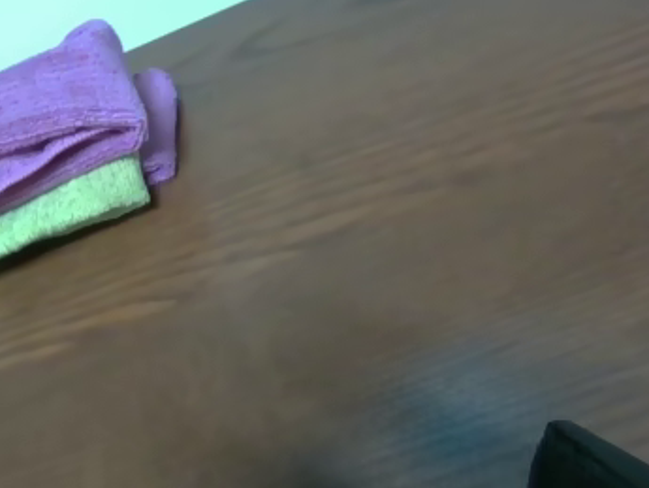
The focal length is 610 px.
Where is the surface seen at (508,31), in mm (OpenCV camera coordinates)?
(121, -142, 423)

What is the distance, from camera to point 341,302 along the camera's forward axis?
0.29 meters

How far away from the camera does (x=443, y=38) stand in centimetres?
43.8

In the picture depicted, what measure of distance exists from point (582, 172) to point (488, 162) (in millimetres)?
45

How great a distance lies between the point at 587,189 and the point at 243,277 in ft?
0.57

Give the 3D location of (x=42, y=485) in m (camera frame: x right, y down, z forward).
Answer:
(-0.127, 0.109, 0.262)

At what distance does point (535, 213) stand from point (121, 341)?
8.49 inches

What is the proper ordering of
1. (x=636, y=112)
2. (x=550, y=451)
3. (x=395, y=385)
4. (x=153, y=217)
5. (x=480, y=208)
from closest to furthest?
1. (x=550, y=451)
2. (x=395, y=385)
3. (x=480, y=208)
4. (x=636, y=112)
5. (x=153, y=217)

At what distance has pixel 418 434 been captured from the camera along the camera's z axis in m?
0.24

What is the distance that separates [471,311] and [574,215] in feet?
0.23

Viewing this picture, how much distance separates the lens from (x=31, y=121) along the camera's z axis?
1.111 ft

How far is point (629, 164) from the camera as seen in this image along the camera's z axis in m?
0.31

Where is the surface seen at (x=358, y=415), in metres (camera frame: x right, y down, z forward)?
(0.013, 0.069, 0.252)

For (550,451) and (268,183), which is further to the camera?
(268,183)

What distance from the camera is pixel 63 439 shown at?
27.7 centimetres

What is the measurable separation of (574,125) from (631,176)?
48 millimetres

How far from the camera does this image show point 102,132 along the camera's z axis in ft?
1.16

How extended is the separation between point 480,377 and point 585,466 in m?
0.17

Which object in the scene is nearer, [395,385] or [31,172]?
[395,385]

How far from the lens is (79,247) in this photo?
37.6 centimetres

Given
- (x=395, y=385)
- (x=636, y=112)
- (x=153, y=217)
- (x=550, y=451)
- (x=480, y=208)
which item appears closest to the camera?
(x=550, y=451)

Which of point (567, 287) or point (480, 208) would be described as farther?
point (480, 208)

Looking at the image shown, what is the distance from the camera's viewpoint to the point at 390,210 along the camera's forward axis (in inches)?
12.99
